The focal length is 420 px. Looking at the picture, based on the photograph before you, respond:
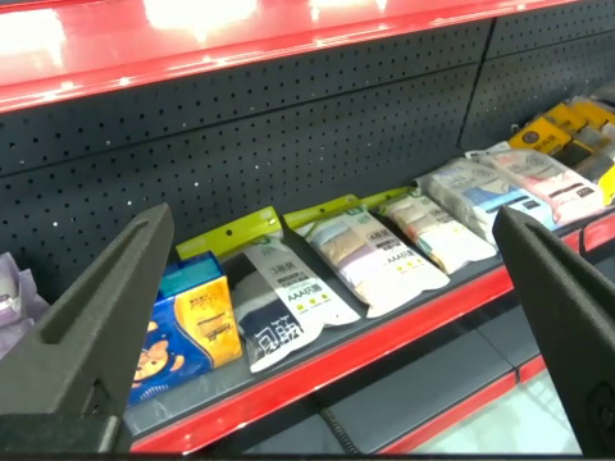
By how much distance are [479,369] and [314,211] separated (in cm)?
58.1

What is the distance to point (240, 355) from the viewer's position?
514 mm

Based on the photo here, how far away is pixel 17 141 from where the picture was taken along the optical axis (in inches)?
19.02

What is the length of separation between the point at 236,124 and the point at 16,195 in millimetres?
294

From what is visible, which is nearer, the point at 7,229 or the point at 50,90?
the point at 50,90

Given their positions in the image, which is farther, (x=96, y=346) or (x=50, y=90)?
(x=50, y=90)

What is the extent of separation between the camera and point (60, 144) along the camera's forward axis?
505 mm

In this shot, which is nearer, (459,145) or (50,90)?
(50,90)

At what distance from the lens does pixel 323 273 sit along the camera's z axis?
611mm

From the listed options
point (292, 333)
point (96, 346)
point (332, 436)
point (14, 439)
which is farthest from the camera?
point (332, 436)

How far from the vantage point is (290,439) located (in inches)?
33.20

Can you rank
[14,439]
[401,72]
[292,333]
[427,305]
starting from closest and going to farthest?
[14,439], [292,333], [427,305], [401,72]

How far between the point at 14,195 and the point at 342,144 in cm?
47.4

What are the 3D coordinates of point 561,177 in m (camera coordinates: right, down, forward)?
(0.451, -0.094, 0.737)

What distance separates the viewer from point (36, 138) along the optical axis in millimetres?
494

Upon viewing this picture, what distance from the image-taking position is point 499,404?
1.011 metres

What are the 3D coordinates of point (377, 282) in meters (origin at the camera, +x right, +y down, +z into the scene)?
(0.099, 0.074, 0.581)

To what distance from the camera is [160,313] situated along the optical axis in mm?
414

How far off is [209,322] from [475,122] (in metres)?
0.668

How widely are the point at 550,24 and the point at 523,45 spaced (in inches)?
2.50

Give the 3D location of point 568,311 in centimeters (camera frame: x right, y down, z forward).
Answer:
(6.1, 1.9, 9.6)

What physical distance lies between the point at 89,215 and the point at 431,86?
23.01 inches

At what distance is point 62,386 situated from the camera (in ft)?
0.233
